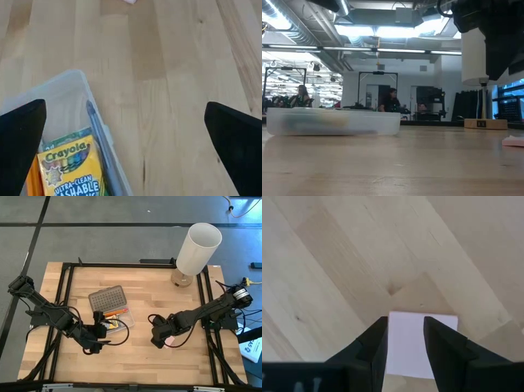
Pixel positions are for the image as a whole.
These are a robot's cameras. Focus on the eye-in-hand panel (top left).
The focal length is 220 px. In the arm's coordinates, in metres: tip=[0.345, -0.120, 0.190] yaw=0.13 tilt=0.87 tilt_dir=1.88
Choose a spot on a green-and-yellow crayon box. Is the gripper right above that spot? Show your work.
Green-and-yellow crayon box: at (69, 170)
Spot straight below the gripper: (147, 164)
Gap right in the picture ~ -0.089 m
Gap up in the picture ~ -0.010 m
Picture right, in the arm's axes = (cos(yaw), sin(yaw)) = (cos(0.13), sin(0.13)) = (0.992, 0.130)
Picture up, in the arm's axes = (-sin(yaw), cos(yaw)) = (-0.130, 0.992)
Move = gap right * picture right + gap up * picture up = -0.089 * (0.992, 0.130) + (-0.010) * (-0.130, 0.992) = (-0.087, -0.021) m
Goal = tip + move = (0.345, -0.120) + (-0.087, -0.021) = (0.258, -0.141) m
Distance to move = sqrt((-0.087)**2 + (-0.021)**2) = 0.089 m
Lined up (within 0.02 m)? 0.089 >= 0.02, so no
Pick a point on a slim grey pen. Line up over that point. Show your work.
Slim grey pen: at (97, 135)
Spot straight below the gripper: (147, 164)
Gap right in the picture ~ -0.062 m
Gap up in the picture ~ 0.036 m
Picture right, in the arm's axes = (cos(yaw), sin(yaw)) = (cos(0.13), sin(0.13)) = (0.992, 0.130)
Picture up, in the arm's axes = (-sin(yaw), cos(yaw)) = (-0.130, 0.992)
Move = gap right * picture right + gap up * picture up = -0.062 * (0.992, 0.130) + 0.036 * (-0.130, 0.992) = (-0.066, 0.028) m
Goal = tip + move = (0.345, -0.120) + (-0.066, 0.028) = (0.279, -0.092) m
Distance to move = sqrt((-0.066)**2 + 0.028**2) = 0.072 m
Lined up before moving (within 0.02 m)? 0.072 >= 0.02, so no
